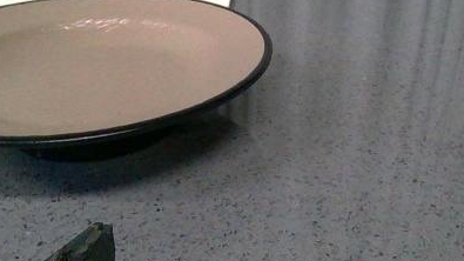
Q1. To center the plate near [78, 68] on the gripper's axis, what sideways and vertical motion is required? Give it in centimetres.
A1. left: 12.8 cm / down: 4.8 cm

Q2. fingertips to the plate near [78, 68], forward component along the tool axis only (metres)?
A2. about 0.213 m

